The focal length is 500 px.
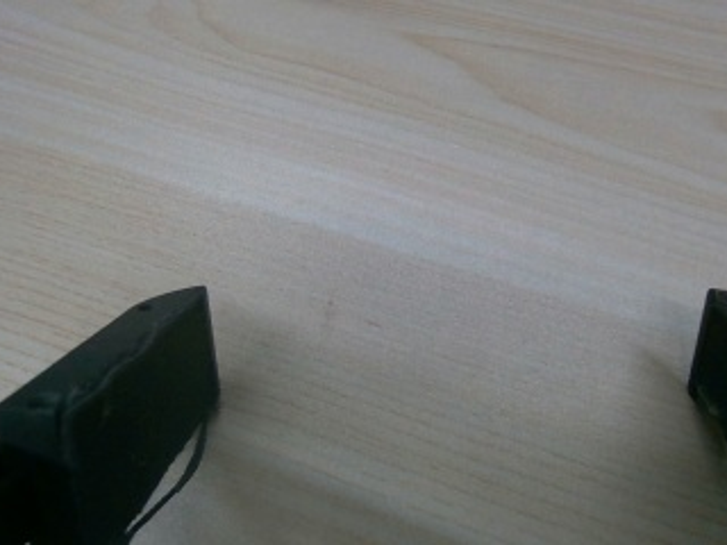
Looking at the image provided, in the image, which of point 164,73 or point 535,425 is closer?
point 535,425

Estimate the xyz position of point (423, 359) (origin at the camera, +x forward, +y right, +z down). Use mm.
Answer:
(103, 13, 18)

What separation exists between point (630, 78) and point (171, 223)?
5.06 inches

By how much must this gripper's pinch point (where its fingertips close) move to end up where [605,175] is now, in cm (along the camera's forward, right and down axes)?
(0.8, 4.2, -3.1)

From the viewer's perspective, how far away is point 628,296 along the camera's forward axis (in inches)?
4.13

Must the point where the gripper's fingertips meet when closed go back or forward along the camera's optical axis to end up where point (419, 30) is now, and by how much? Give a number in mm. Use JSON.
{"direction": "forward", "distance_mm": 35}

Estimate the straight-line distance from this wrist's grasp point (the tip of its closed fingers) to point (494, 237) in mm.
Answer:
19

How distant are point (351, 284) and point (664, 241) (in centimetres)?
7.4

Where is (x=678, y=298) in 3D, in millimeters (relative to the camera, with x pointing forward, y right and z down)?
(104, 70, 6)

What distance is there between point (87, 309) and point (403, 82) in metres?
0.097

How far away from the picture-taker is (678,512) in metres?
0.086

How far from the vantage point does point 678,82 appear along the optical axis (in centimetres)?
13.0

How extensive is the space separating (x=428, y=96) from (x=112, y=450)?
0.111m

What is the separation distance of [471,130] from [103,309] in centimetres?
9.8

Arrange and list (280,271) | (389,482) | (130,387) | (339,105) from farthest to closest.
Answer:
(339,105), (280,271), (389,482), (130,387)

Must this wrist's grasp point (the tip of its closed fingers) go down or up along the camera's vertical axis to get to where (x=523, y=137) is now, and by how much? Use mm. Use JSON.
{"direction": "up", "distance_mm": 42}

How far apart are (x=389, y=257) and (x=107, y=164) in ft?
0.254

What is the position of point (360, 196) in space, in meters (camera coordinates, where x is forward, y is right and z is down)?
(0.122, -0.001, -0.019)

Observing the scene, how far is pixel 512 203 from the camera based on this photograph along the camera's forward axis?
0.118m

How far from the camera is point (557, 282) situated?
0.108m

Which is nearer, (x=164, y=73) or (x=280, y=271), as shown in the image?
(x=280, y=271)

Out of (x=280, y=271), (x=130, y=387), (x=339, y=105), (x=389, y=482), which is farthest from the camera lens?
(x=339, y=105)

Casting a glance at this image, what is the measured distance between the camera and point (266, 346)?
0.108m

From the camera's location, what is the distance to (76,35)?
6.09 inches

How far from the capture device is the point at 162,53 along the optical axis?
14.9cm

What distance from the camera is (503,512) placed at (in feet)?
0.293

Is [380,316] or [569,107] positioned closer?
[380,316]
